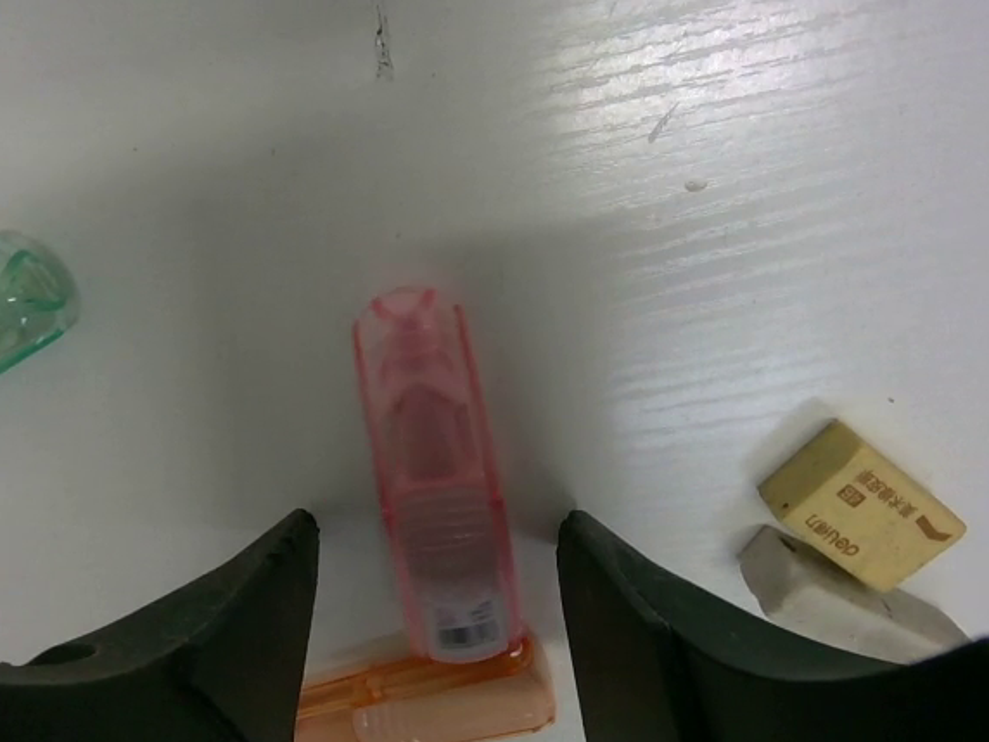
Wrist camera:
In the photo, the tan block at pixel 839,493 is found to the right of the gripper.
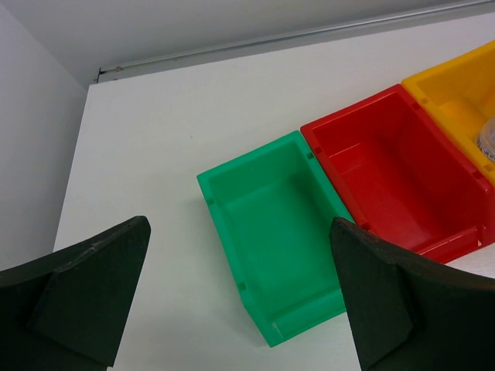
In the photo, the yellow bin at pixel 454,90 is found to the right of the gripper.
